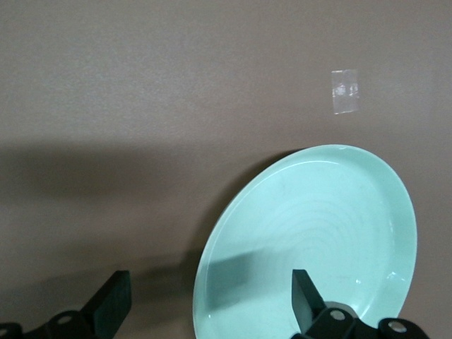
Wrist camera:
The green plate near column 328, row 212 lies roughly 4 inches from the fingertips.
